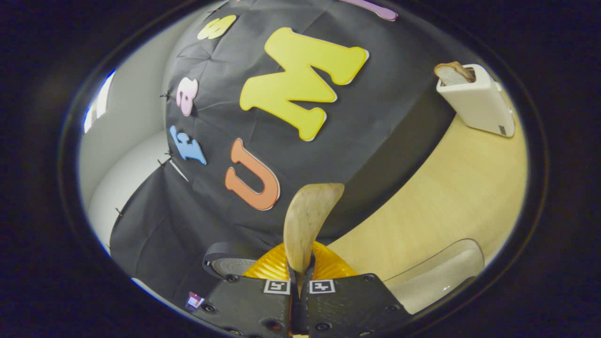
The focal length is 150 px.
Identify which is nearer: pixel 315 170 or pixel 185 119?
pixel 315 170

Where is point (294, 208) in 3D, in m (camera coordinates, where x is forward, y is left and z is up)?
(0.091, 0.002, -0.017)

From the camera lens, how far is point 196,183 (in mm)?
868

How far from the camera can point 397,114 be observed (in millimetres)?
322

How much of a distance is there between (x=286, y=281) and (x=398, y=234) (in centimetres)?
42.8

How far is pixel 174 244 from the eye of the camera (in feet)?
2.281

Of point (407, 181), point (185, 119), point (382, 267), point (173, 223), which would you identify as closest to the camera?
point (382, 267)

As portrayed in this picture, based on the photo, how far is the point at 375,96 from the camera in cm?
31.4

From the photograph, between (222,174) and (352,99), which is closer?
(352,99)

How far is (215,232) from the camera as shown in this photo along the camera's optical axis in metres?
0.841

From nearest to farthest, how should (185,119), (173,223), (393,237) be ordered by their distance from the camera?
(393,237), (185,119), (173,223)

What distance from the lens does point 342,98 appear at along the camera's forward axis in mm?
350

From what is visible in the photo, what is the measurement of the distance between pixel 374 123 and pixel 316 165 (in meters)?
0.241

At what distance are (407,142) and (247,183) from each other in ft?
2.155

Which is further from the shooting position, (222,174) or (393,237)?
(222,174)

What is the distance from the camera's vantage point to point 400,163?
42.1 cm

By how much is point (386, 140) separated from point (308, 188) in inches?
16.18

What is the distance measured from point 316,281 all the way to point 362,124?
1.424ft

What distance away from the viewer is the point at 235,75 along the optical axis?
378 mm

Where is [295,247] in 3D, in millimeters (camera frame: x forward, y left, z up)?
(90, 2, -47)

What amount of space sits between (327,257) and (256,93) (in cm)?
52.0

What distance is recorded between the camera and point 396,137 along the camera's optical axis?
36.8cm

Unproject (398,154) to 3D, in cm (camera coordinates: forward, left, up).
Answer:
(40.3, -31.6, 10.0)
